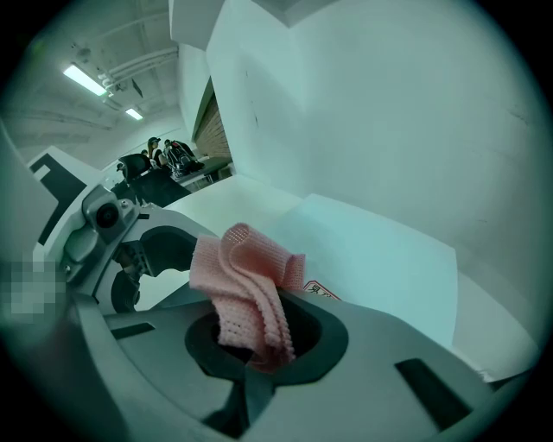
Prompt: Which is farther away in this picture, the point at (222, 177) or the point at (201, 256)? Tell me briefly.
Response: I think the point at (222, 177).

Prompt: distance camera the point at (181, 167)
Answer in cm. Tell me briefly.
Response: Estimated at 113.5 centimetres.

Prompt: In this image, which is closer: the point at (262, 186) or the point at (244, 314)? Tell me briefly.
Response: I'd say the point at (244, 314).

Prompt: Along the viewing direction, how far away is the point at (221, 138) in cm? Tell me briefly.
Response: I'd estimate 134.0 centimetres.

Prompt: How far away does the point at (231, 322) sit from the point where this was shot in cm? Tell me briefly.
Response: Around 6.6 centimetres.

